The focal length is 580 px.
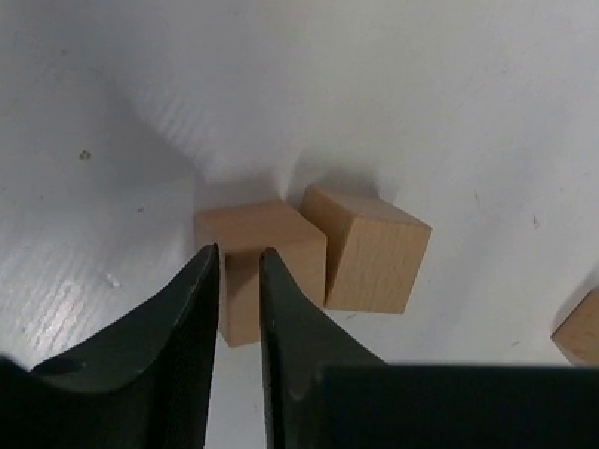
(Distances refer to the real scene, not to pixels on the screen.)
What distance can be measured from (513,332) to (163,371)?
219 millimetres

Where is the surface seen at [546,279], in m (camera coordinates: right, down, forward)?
(0.106, 0.023, 0.260)

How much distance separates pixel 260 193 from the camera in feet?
0.596

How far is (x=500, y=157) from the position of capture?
0.728 feet

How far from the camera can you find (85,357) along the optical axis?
79mm

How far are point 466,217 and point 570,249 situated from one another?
0.066 meters

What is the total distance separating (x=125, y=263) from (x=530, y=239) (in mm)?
165

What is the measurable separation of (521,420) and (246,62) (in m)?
0.145

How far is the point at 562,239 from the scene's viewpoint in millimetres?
255

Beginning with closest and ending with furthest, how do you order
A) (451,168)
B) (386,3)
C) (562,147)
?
(386,3), (451,168), (562,147)

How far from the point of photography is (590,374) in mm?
36

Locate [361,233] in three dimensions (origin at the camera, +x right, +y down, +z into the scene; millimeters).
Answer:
(17, 2, 167)

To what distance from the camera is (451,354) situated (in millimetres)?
250

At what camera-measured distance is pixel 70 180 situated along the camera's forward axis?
0.154m

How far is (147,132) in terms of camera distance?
0.521ft

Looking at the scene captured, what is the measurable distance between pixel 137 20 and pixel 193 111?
2.9cm

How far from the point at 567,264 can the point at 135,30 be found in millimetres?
208

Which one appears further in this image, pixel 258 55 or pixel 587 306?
pixel 587 306

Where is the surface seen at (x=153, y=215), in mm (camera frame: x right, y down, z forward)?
(-43, -3, 169)

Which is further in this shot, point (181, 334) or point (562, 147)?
point (562, 147)

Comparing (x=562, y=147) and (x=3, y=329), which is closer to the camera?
(x=3, y=329)

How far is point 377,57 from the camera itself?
183 millimetres

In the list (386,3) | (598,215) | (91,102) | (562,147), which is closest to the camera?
(91,102)
